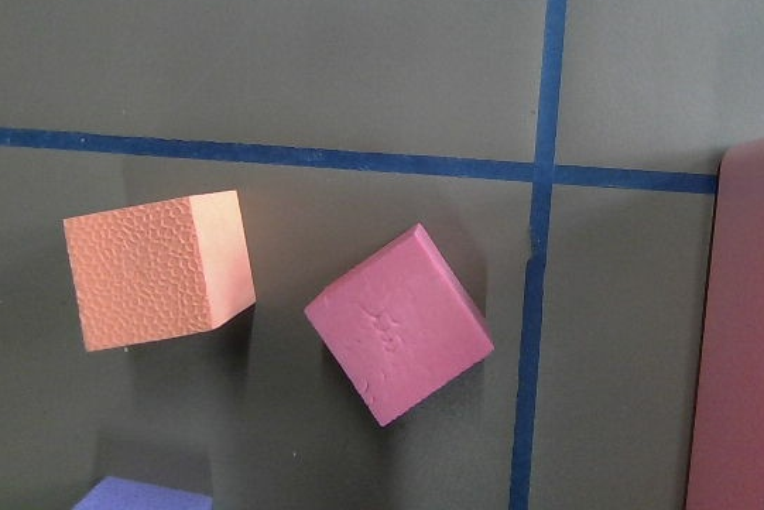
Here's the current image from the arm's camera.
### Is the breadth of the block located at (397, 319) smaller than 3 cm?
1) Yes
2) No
2) No

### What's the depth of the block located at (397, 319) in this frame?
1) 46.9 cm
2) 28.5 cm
2) 28.5 cm

